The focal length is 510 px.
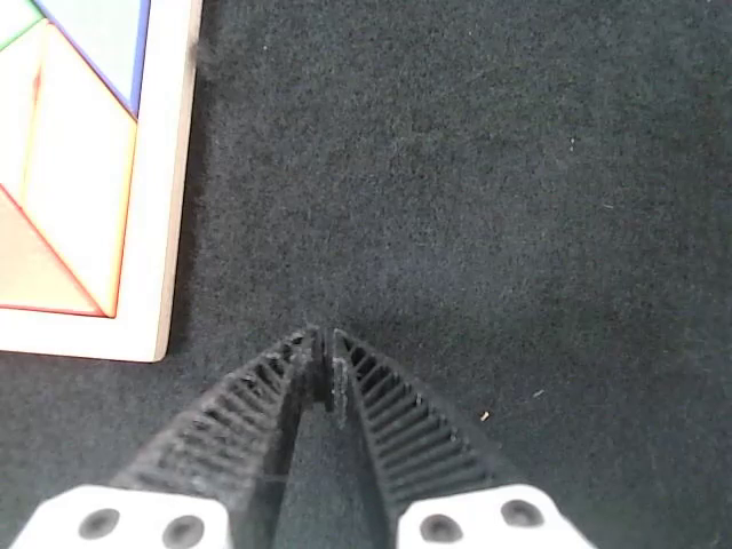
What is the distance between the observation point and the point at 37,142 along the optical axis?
0.165 m

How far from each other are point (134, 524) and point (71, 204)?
0.125 meters

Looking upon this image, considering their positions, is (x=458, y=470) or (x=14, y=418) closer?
(x=458, y=470)

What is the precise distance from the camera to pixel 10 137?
0.542ft

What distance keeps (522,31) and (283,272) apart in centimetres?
10.7

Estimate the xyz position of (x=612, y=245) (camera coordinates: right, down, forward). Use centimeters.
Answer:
(7.2, -0.9, 16.0)

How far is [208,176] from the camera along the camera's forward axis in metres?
0.167

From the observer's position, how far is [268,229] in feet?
0.544

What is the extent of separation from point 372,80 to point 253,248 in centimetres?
6.6

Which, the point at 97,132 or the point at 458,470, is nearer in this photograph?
the point at 458,470

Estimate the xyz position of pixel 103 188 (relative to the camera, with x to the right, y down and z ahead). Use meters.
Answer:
(-0.087, -0.027, 0.164)

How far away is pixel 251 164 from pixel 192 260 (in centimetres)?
3.6

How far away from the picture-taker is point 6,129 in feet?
0.543

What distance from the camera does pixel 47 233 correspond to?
164 mm

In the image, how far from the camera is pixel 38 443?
0.167 m

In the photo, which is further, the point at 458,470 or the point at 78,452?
the point at 78,452

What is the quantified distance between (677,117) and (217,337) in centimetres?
16.0

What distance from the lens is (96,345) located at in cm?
16.1

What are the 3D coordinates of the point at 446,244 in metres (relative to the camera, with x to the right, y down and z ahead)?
(0.021, -0.010, 0.162)

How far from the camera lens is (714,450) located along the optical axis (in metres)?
0.157
